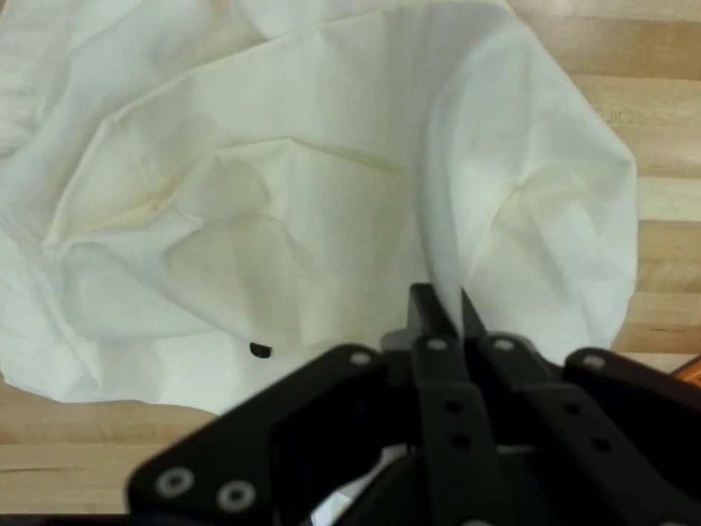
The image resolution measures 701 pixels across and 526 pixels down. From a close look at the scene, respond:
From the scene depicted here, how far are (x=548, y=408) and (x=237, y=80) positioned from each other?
0.606 ft

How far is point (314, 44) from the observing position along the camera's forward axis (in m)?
0.219

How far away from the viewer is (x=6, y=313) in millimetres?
306

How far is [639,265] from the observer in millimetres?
324

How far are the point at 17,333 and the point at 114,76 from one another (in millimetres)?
173

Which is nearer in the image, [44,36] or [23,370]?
[44,36]

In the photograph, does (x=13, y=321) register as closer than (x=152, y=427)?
Yes

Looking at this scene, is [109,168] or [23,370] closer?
[109,168]

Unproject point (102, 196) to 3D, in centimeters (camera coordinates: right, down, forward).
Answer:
(-11.5, -3.1, 24.8)

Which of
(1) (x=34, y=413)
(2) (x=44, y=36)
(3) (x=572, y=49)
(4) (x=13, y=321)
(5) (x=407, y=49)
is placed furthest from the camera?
(1) (x=34, y=413)

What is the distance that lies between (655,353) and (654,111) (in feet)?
0.580

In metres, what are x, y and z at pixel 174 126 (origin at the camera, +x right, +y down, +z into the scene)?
(-0.077, -0.060, 0.234)

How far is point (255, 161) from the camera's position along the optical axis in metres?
0.232

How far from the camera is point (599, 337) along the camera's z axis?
0.200 metres

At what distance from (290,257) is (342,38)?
0.093 metres

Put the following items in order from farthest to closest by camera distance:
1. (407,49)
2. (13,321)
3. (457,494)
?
(13,321), (407,49), (457,494)

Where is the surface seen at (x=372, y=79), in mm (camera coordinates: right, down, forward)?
(9, -74, 215)

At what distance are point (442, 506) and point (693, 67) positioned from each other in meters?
0.275

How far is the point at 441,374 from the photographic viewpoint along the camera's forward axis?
0.376ft

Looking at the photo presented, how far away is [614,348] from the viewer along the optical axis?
14.27 inches

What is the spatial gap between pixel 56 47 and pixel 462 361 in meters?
0.219

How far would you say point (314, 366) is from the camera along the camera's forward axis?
115mm

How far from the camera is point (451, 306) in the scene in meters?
0.150
